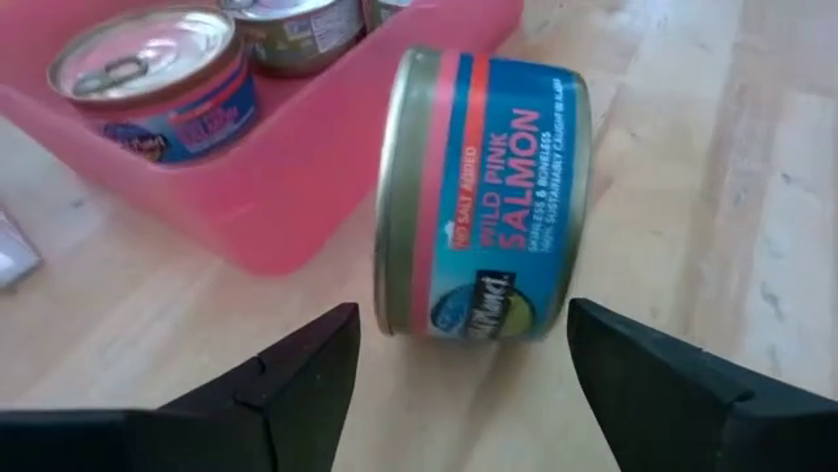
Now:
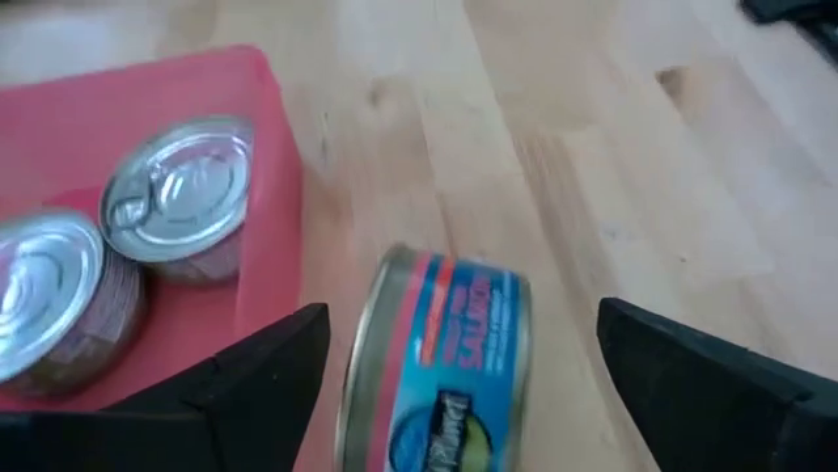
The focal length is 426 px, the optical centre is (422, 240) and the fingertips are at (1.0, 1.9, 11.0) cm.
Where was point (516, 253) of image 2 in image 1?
[667, 150]
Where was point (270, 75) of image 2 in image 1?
out of view
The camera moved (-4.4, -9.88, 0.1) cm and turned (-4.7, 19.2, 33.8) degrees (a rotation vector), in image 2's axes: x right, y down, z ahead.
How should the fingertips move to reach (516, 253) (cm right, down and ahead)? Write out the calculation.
Match in image 1: (667, 150)
Lens distortion: small
Corrected for the turn = (667, 150) rotated by (4.7, -19.2, -33.8) degrees = (423, 50)
Disparity in y = 50 - 253 = -203 px
Pixels from centre = 50 - 240 = -190 px
Depth = (focal length * move down - pixels from centre * move ahead) / disparity = (426 * (-9.88) - (-190) * 0.1) / (-203) = (-4208.88 - (-19)) / (-203) = -4189.88 / (-203) = 20.6 cm
Right of the camera = (x - centre x) * depth / focal length = (516 - 422) * 20.6 / 426 = 4.5 cm
Down from the camera = (y - centre y) * depth / focal length = (253 - 240) * 20.6 / 426 = 0.6 cm
Offset = (right, down, depth) - fingertips = (4.5, 0.6, 20.6) - (1.0, 1.9, 11.0) = (3.5, -1.3, 9.6) cm
Between the fingers? no
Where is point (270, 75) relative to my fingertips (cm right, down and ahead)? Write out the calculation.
Match in image 1: out of view, so can't triangulate
Estimated depth ~ 20.4 cm
Right of the camera ~ -7.4 cm
Down from the camera ~ -8.0 cm
Offset = (right, down, depth) - fingertips = (-7.4, -8.0, 20.4) - (1.0, 1.9, 11.0) = (-8.4, -9.9, 9.4) cm
Between the fingers? no
